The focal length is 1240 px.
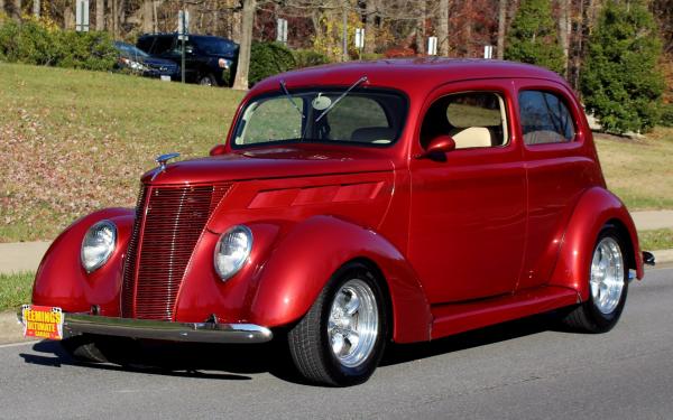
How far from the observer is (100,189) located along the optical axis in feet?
60.8

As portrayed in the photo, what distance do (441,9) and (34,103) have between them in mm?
17848

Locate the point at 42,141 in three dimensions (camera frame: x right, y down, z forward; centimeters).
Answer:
(-504, -117, 2127)

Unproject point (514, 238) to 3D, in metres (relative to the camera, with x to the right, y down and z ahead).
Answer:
(1.27, 0.20, 8.84)

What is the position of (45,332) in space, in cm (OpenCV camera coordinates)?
(-171, 72, 731)

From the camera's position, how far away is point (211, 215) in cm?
714

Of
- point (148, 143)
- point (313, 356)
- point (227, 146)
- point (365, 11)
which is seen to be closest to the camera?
point (313, 356)

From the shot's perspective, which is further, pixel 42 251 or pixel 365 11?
pixel 365 11

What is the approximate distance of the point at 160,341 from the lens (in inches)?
300

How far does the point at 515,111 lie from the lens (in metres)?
9.12

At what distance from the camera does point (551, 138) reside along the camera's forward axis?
9602 mm

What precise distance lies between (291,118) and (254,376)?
80.8 inches

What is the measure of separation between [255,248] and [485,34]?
173 ft

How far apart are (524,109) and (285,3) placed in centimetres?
2407

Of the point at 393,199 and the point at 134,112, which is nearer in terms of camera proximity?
the point at 393,199

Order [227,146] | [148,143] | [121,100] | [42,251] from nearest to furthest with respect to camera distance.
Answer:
1. [227,146]
2. [42,251]
3. [148,143]
4. [121,100]

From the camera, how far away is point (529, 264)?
356 inches

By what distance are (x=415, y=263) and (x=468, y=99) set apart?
1507 mm

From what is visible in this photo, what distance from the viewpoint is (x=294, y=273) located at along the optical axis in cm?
684

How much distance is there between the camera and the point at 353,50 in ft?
165

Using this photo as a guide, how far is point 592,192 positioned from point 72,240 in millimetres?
4073

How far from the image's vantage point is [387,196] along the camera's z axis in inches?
310
